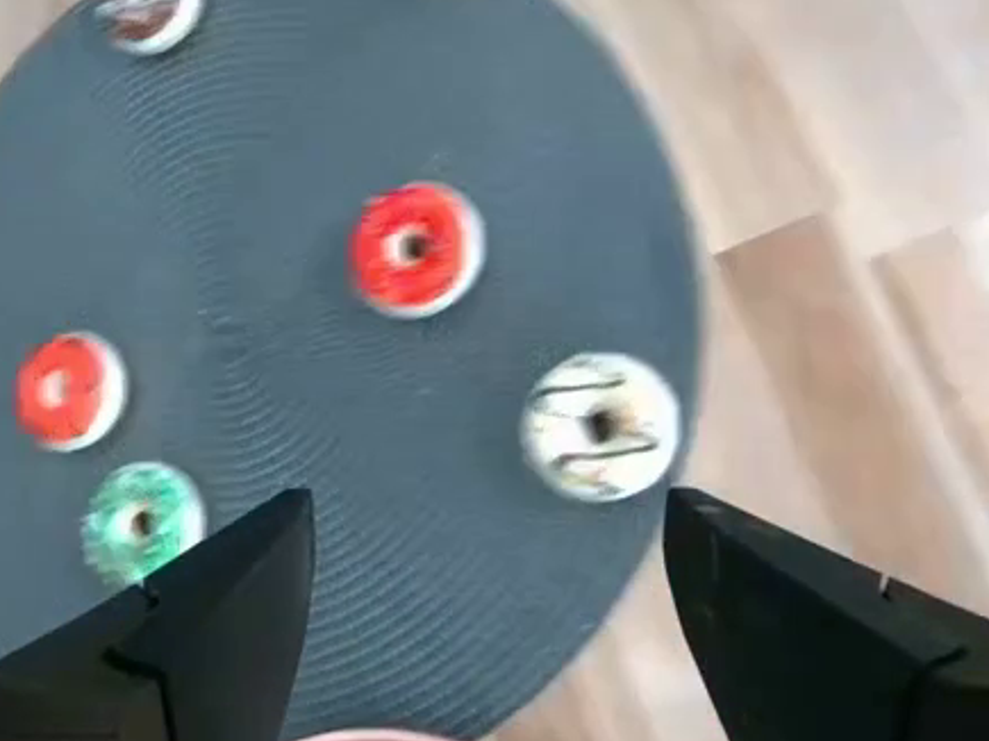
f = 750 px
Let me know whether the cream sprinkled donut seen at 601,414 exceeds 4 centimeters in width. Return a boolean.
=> True
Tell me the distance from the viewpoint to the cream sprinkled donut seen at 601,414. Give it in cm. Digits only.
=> 24.4
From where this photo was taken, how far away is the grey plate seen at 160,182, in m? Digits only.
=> 0.329
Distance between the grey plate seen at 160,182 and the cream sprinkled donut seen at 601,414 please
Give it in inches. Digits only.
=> 8.7
